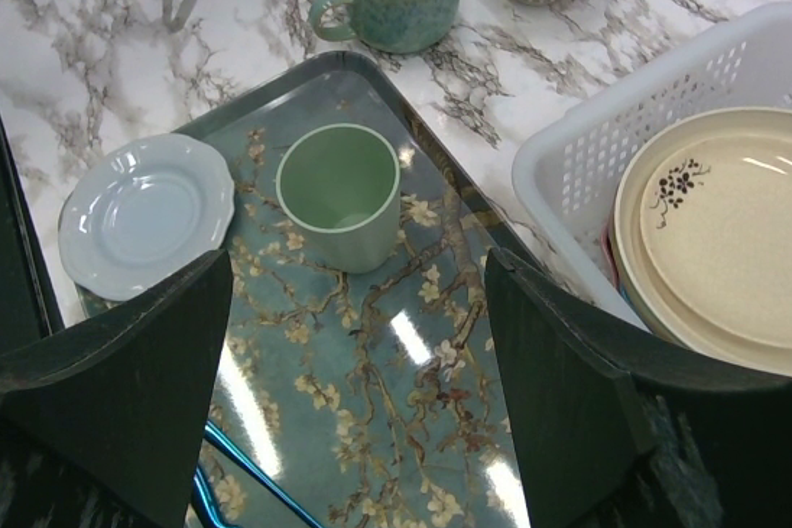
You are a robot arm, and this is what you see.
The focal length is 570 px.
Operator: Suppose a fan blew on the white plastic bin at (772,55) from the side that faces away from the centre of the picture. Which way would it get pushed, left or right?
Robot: Left.
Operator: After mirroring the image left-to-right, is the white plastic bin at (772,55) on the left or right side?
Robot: Left.
